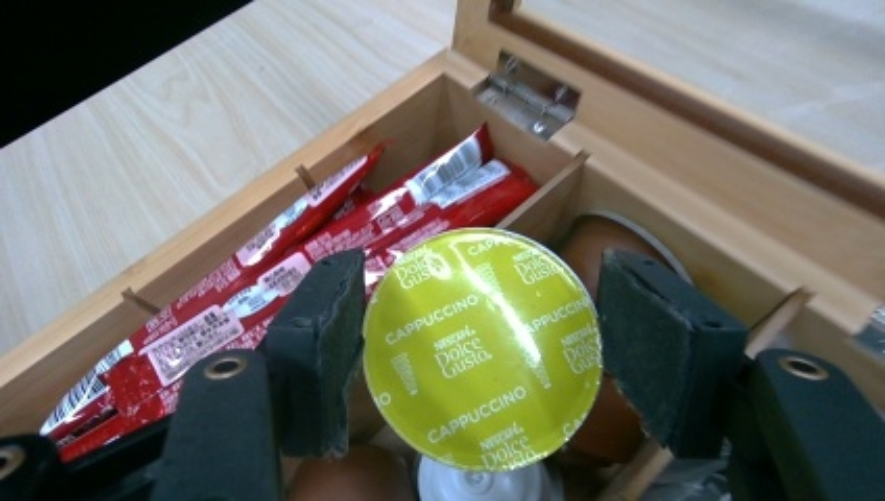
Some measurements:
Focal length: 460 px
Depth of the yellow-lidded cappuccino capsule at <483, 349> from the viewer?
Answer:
8.5 centimeters.
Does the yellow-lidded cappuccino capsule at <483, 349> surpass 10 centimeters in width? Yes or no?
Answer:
No.
